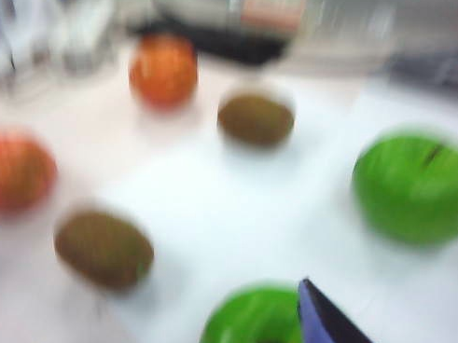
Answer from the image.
After turning the image 90 degrees counterclockwise, is the apple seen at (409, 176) above or below the kiwi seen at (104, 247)?
Above

Looking through the wrist camera, on which side of the gripper would you find the apple: left or right?
Right

If a marble started at the kiwi and rolled straight toward the left edge of the photo, would it cross the photo's centre line?
No

Sliding a ruler held flat across the picture from its top edge downward, which of the kiwi or the apple does the ruler reach first?
The apple

